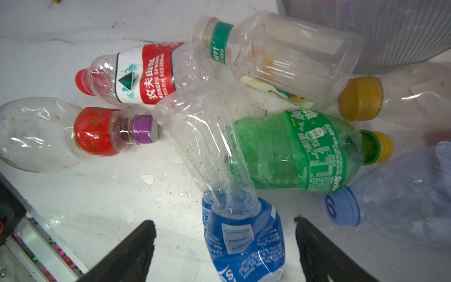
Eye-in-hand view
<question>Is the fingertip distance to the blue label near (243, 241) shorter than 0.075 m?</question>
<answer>yep</answer>
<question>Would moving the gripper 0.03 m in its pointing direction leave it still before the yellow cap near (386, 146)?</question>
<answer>yep</answer>
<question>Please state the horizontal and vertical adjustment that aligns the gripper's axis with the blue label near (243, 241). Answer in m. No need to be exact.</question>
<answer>0.02 m right; 0.03 m down</answer>
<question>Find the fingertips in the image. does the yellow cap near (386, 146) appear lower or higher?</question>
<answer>higher</answer>
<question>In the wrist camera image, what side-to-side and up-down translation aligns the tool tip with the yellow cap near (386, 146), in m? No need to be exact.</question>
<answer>0.15 m right; 0.01 m up</answer>
